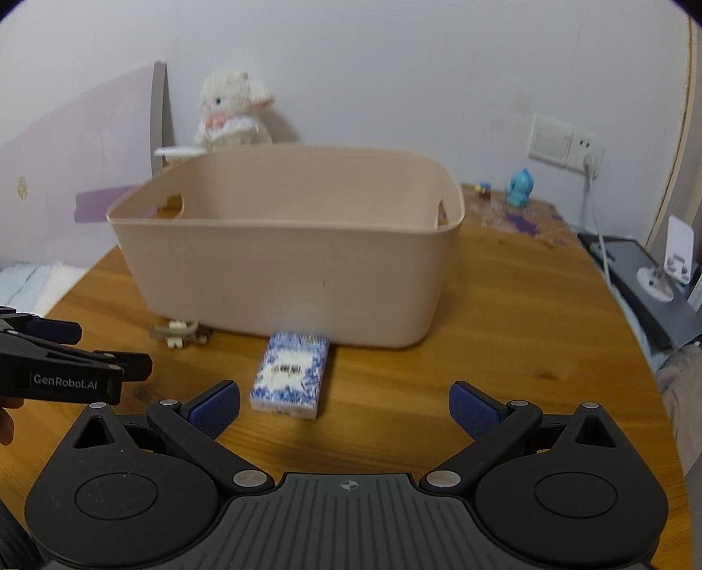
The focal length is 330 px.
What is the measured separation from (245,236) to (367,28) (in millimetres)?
518

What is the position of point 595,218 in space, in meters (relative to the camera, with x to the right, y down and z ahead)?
(0.539, -0.196, 0.556)

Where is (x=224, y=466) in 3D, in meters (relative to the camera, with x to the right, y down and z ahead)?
(-0.027, 0.034, 0.060)

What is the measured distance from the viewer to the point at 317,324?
0.783ft

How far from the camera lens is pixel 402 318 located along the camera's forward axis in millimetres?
229

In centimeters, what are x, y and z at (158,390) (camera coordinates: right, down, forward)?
(-15.5, 6.7, 22.4)

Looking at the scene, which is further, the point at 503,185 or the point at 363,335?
the point at 503,185

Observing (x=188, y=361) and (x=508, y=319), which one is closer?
(x=188, y=361)

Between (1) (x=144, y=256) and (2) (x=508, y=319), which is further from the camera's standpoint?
(2) (x=508, y=319)

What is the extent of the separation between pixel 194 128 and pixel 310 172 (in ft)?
1.515

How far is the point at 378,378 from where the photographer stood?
0.244 metres

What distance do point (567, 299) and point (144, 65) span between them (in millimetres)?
882

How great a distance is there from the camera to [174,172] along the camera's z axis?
304 mm

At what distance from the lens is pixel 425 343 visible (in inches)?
10.66

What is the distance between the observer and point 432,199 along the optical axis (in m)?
0.321

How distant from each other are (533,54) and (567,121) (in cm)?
14.7

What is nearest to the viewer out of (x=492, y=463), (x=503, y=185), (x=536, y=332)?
(x=492, y=463)

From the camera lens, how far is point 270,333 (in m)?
0.254

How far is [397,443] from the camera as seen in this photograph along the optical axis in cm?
20.3

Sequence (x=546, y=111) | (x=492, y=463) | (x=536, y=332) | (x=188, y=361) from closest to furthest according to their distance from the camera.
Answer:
(x=492, y=463), (x=188, y=361), (x=536, y=332), (x=546, y=111)

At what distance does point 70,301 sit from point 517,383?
500 millimetres

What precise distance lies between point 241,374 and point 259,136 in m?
0.455

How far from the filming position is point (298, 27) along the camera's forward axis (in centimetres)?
43.4
